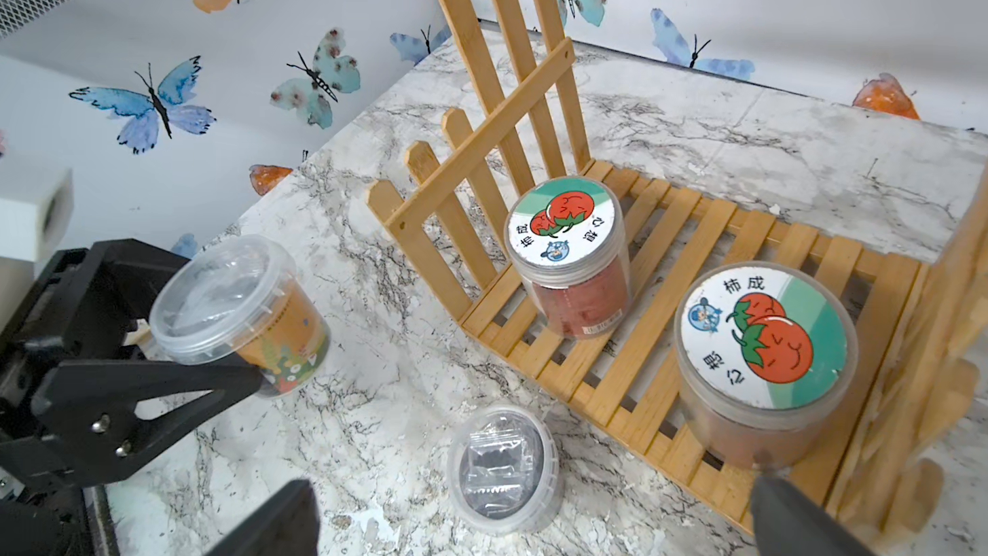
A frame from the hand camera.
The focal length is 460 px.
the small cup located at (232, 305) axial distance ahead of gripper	0.127 meters
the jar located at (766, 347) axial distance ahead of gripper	0.122 meters
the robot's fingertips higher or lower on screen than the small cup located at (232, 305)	lower
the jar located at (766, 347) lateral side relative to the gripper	right
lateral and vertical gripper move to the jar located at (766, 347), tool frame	right by 0.120 meters, down by 0.055 meters
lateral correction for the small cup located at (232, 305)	left
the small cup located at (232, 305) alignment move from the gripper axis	left by 0.146 meters, down by 0.036 meters
